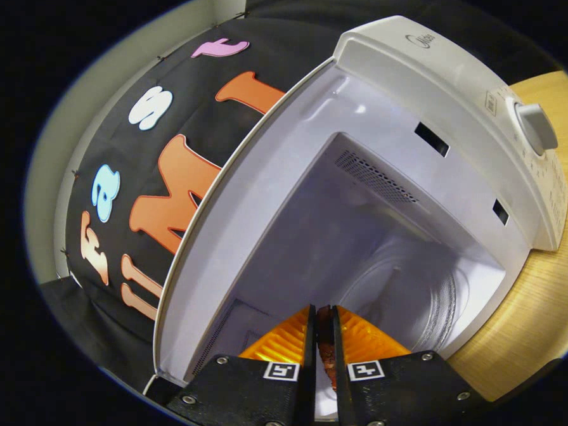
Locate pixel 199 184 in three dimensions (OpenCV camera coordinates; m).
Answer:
(-0.238, -0.088, 0.527)

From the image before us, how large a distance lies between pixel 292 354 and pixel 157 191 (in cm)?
62.2

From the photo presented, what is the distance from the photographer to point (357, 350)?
0.068 meters

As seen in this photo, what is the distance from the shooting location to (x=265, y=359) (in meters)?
0.069

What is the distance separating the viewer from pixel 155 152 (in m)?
0.533

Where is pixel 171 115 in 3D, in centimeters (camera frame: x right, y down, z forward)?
(-39.3, -35.9, 52.8)

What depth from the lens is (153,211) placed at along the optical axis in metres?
0.535

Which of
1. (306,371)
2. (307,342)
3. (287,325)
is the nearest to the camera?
(306,371)

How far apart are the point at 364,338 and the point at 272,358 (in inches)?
1.89

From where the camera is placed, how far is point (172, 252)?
1.776ft

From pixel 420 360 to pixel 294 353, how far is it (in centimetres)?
5.7

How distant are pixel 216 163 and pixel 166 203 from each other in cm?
20.0

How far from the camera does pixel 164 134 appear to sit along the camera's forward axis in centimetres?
52.9

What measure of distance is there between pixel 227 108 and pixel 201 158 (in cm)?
18.8

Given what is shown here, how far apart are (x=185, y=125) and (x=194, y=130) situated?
4.8 centimetres

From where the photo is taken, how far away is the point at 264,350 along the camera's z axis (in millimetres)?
76

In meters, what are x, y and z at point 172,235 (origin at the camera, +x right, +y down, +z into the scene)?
(-0.337, 0.071, 0.536)

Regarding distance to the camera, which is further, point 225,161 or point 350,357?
point 225,161

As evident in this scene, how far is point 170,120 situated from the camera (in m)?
0.528

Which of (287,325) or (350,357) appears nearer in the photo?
(350,357)

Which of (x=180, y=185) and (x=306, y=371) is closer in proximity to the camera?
(x=306, y=371)

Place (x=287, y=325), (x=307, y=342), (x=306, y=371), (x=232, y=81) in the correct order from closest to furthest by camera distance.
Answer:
(x=306, y=371)
(x=307, y=342)
(x=287, y=325)
(x=232, y=81)

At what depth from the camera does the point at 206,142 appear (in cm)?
52.5
